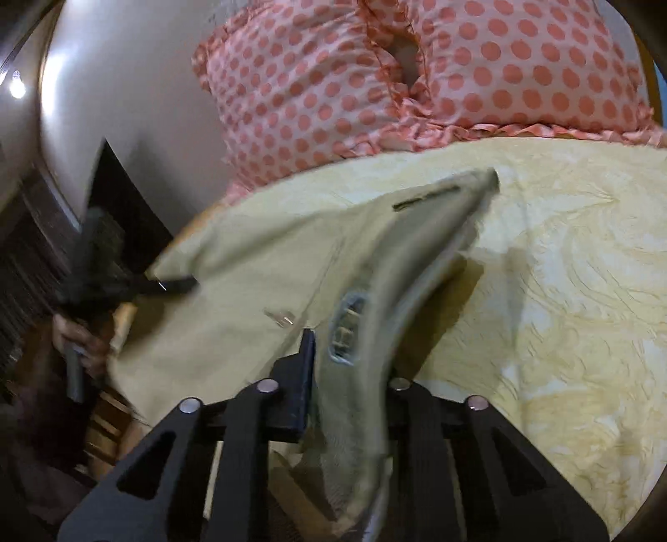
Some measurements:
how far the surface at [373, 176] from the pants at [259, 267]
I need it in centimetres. 18.5
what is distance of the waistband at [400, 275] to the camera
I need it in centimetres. 9.1
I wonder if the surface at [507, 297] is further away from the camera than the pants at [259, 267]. No.
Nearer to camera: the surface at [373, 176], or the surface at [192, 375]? surface at [192, 375]
